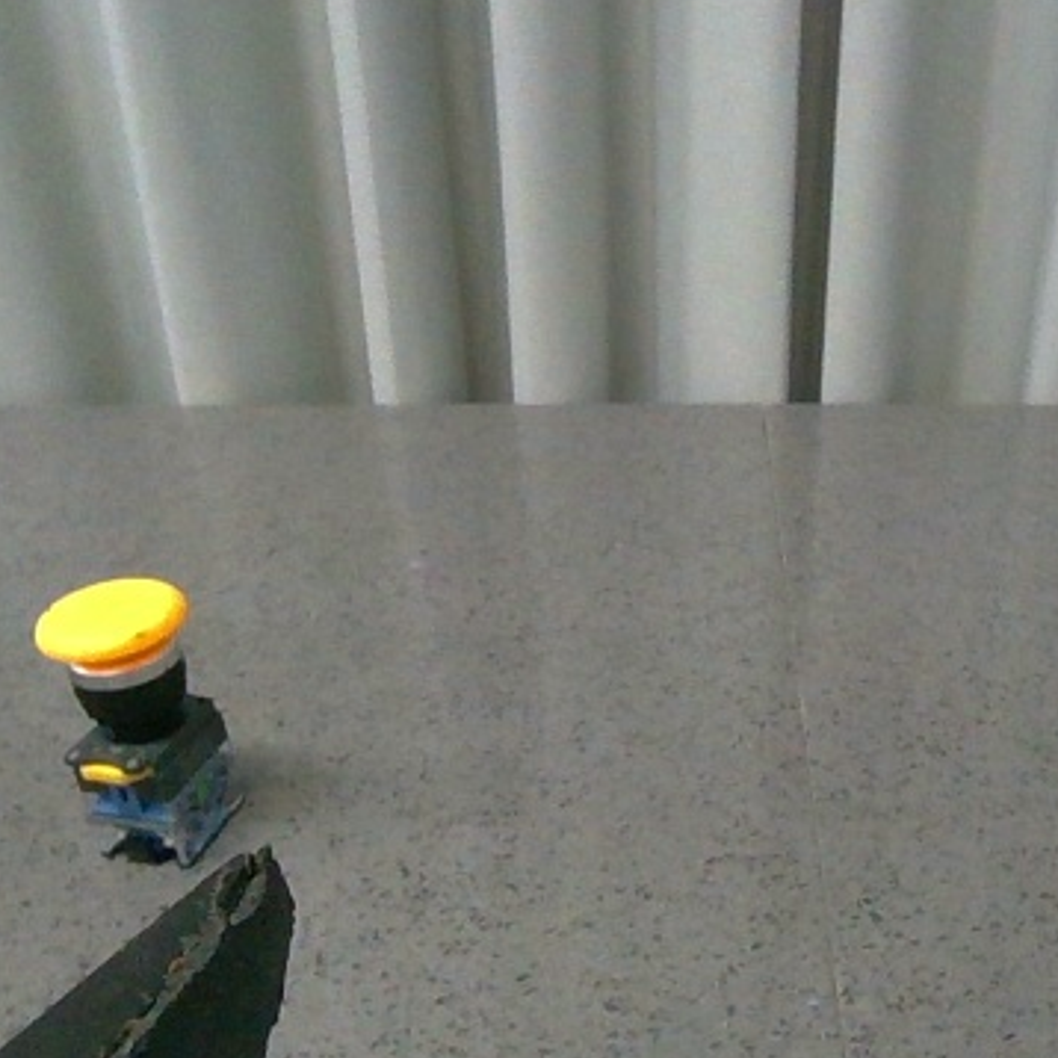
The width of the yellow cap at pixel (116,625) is 4 cm.
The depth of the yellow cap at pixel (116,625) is 31 cm.
